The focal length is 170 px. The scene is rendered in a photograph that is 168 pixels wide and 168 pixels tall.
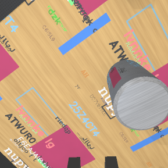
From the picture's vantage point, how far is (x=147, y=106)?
0.186 metres

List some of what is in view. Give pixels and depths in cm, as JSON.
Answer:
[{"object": "can", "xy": [137, 96], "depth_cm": 18.4}]

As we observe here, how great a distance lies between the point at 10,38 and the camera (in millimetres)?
296

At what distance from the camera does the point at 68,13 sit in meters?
0.279

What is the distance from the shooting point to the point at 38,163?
0.371 m

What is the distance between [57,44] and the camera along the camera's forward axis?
0.966 ft

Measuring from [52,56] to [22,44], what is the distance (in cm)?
5.1

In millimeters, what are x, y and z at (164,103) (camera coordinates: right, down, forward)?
(89, 21, 184)

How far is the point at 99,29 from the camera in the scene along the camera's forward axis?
0.928 ft

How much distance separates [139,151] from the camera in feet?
1.137

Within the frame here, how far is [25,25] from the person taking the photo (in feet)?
0.948

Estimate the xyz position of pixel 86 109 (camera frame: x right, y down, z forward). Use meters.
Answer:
(0.006, 0.050, 0.326)
